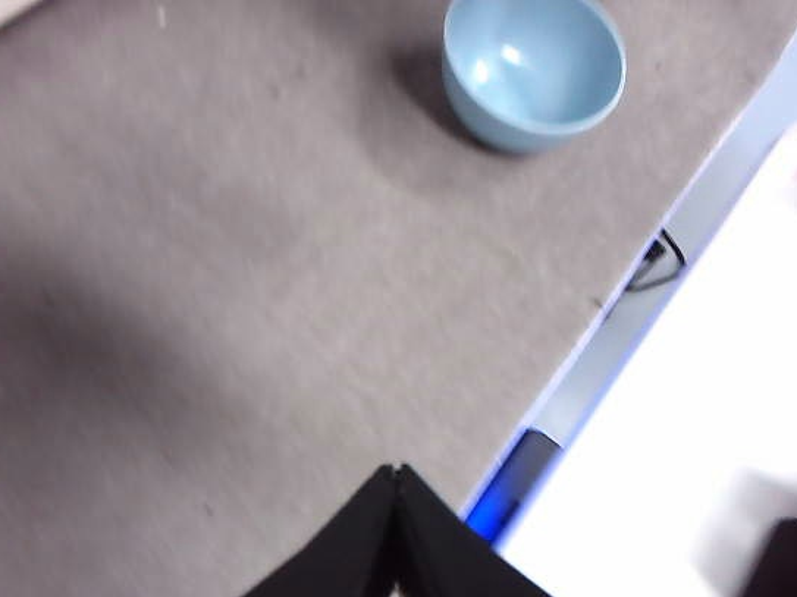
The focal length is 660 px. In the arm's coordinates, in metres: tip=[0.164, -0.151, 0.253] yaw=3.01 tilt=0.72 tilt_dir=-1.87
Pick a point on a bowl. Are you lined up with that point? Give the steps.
Bowl: at (533, 66)
Where the gripper would land if lowered straight down: (327, 565)
Gap right in the picture ≈ 0.135 m
Gap up in the picture ≈ 0.340 m
Picture right, in the arm's axes = (cos(yaw), sin(yaw)) = (cos(3.01), sin(3.01)) = (-0.991, 0.131)
Picture up, in the arm's axes = (-sin(yaw), cos(yaw)) = (-0.131, -0.991)
Move = gap right × picture right + gap up × picture up = 0.135 × (-0.991, 0.131) + 0.340 × (-0.131, -0.991) = (-0.178, -0.319) m
New position = tip + move = (0.164, -0.151) + (-0.178, -0.319) = (-0.014, -0.470) m
Length of the move = √((-0.178)² + (-0.319)²) = 0.365 m
Lined up (within 0.02 m)? 0.365 ≥ 0.02, so no
